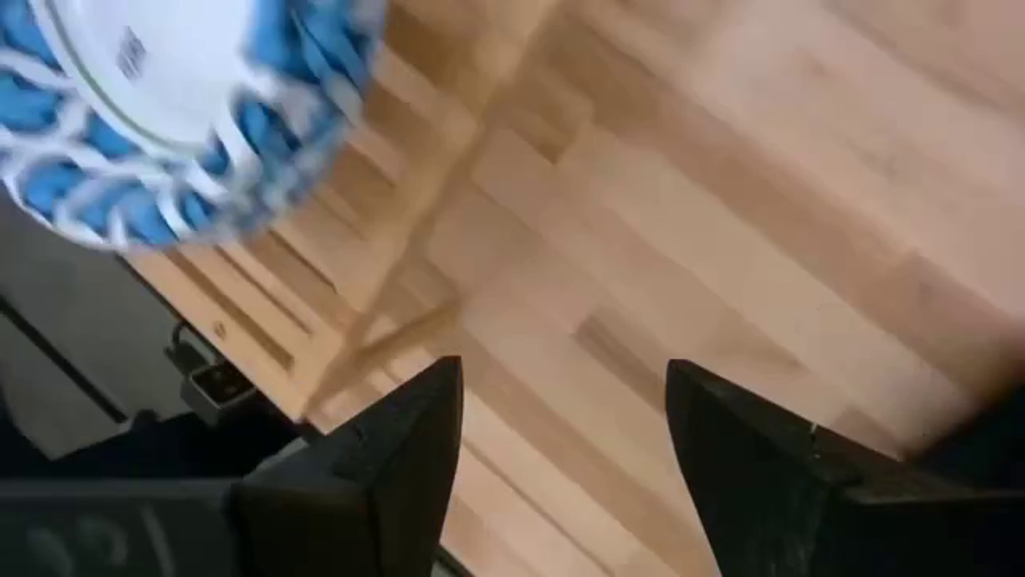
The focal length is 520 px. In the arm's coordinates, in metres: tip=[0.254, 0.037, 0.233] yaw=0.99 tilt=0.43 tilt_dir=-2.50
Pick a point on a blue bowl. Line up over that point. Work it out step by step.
Blue bowl: at (178, 96)
Going straight down, the gripper lands at: (692, 245)
Error right in the picture ≈ -0.184 m
Error up in the picture ≈ 0.073 m
Picture right, in the arm's axes = (cos(yaw), sin(yaw)) = (cos(0.99), sin(0.99)) = (0.549, 0.836)
Picture up, in the arm's axes = (-sin(yaw), cos(yaw)) = (-0.836, 0.549)
Move = error right * picture right + error up * picture up = -0.184 * (0.549, 0.836) + 0.073 * (-0.836, 0.549) = (-0.162, -0.114) m
Goal = tip + move = (0.254, 0.037) + (-0.162, -0.114) = (0.092, -0.077) m
Distance to move = sqrt((-0.162)^2 + (-0.114)^2) = 0.198 m
Already lined up (within 0.02 m)? 0.198 >= 0.02, so no
